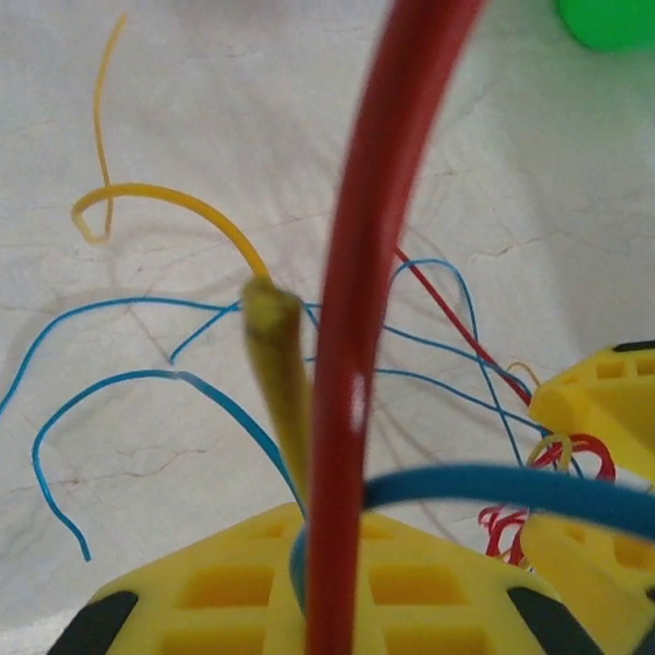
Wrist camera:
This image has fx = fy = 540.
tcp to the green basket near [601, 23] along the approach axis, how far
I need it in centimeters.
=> 28.6 centimeters
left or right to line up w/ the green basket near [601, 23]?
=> right
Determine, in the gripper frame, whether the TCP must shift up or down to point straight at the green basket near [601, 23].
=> up
